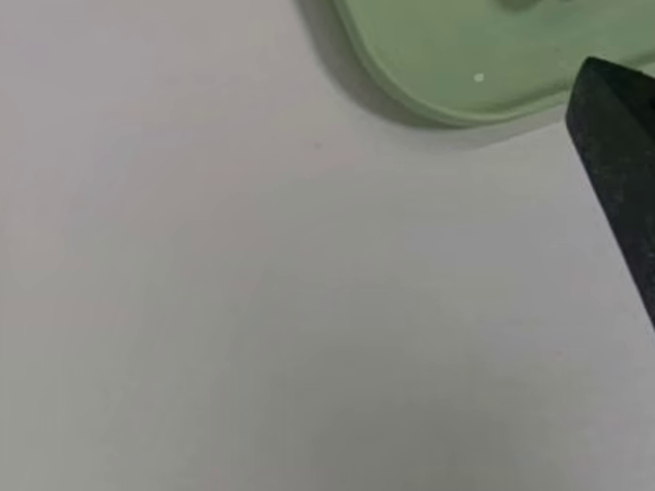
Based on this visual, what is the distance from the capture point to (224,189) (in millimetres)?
289

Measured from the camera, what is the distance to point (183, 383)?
0.277 meters

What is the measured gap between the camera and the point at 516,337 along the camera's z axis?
303mm

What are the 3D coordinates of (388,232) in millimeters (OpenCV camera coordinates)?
(15, -4, 299)

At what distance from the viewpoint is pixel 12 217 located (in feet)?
0.891

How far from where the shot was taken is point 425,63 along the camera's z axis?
12.13 inches

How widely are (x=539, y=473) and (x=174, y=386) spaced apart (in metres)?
0.096

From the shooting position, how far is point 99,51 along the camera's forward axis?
28.6 cm

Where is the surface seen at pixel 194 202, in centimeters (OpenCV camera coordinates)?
(-3.6, -1.1, 28.6)

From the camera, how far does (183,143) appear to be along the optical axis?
0.288 m

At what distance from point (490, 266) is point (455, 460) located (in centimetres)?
5.2

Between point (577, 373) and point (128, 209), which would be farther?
point (577, 373)

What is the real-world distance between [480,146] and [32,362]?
5.41 inches

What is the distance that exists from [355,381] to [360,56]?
8.7cm

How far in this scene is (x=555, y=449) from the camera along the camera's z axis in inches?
11.82

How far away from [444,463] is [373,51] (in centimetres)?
10.9

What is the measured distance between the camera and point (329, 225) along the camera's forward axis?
0.967ft

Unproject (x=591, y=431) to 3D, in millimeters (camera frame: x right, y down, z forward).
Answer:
(66, 47, 304)

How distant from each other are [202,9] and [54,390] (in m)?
0.113
